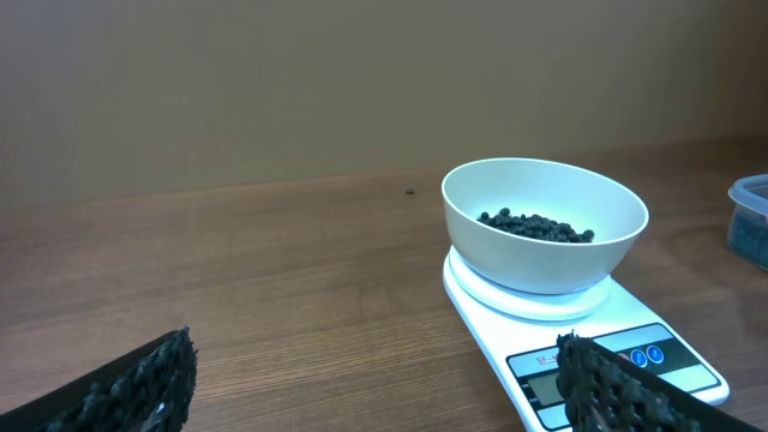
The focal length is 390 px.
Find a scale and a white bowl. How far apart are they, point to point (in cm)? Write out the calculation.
Scale: pixel (516, 319), depth ≈ 30.8 cm
White bowl: pixel (545, 187), depth ≈ 39.9 cm
Difference across the image ≈ 12.7 cm
Depth difference = 39.9 − 30.8 = 9.1 cm
Distance = √(difference across the image² + depth difference²) = √(12.7² + 9.1²) = 15.6 cm
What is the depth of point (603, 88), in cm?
66.1
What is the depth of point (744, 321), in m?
0.343
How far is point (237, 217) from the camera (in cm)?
50.3
